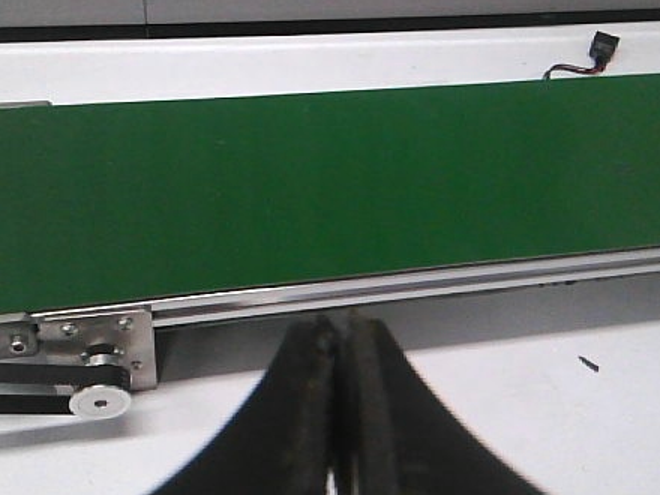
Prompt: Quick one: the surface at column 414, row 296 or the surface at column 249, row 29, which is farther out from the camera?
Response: The surface at column 249, row 29

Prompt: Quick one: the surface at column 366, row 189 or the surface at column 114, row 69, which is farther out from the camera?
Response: The surface at column 114, row 69

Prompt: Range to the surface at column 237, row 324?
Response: About 42.5 cm

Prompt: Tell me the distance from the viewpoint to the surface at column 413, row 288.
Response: About 38.0 cm

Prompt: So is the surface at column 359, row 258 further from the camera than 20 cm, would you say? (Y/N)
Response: Y

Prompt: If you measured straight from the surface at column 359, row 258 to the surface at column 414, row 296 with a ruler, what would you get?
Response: About 3.8 cm

